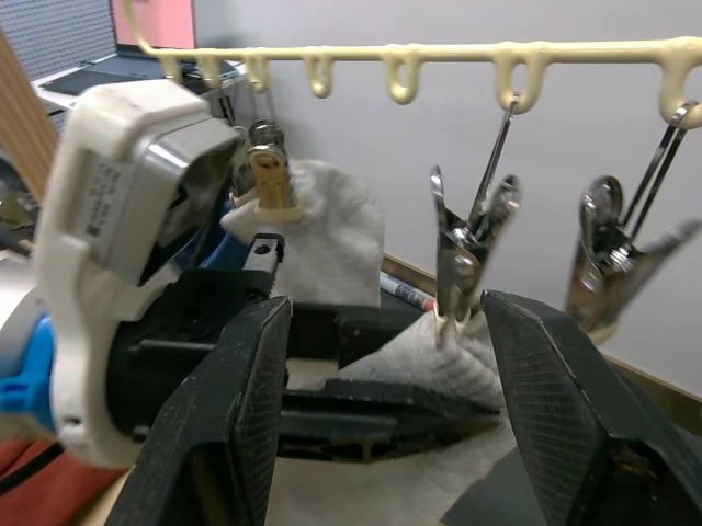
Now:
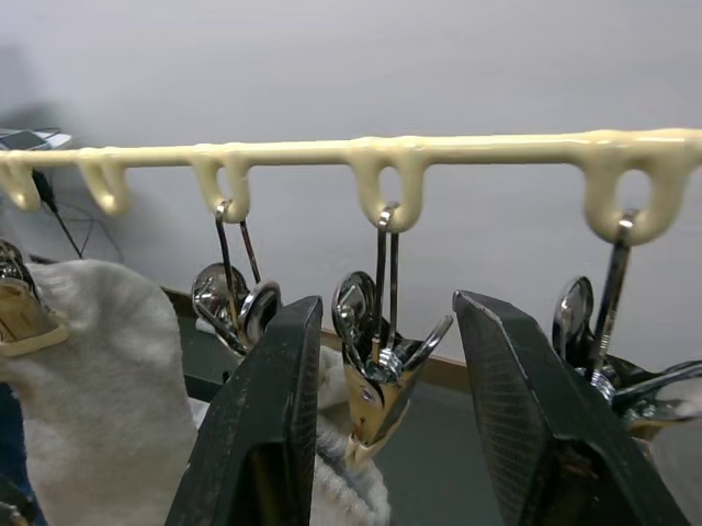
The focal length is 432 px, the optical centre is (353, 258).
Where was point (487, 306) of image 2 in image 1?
on the gripper
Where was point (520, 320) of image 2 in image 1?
on the gripper
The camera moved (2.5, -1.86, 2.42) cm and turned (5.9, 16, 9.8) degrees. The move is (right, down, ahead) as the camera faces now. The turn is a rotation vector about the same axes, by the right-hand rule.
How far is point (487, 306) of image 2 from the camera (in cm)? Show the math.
Same point in image 1: it moves with the camera, so can't triangulate
Depth ≈ 9.3 cm
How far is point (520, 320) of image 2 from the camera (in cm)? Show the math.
Same point in image 1: it moves with the camera, so can't triangulate
Depth ≈ 8.1 cm
